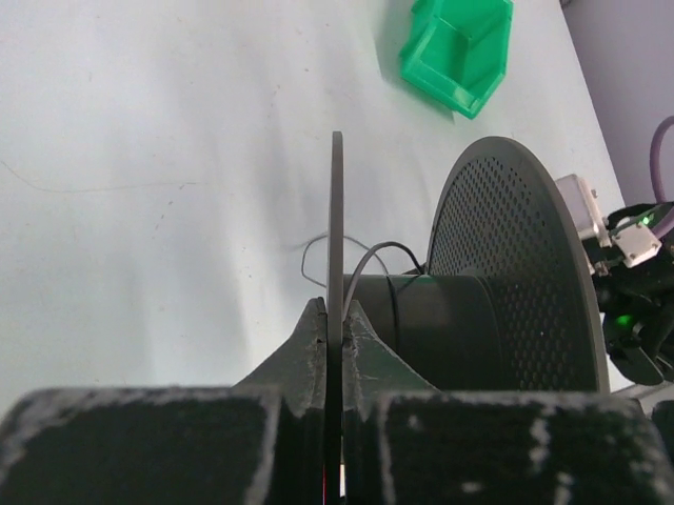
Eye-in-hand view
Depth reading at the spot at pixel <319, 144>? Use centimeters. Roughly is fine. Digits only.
51
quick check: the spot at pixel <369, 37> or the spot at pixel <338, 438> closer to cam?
spot at pixel <338, 438>
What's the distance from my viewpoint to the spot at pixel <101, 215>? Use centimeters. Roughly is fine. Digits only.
39
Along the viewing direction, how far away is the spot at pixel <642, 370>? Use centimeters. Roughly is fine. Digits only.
36
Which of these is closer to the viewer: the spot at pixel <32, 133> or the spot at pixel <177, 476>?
spot at pixel <177, 476>
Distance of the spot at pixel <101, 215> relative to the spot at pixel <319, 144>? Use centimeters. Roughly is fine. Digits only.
24
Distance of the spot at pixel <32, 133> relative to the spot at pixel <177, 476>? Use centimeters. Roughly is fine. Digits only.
44
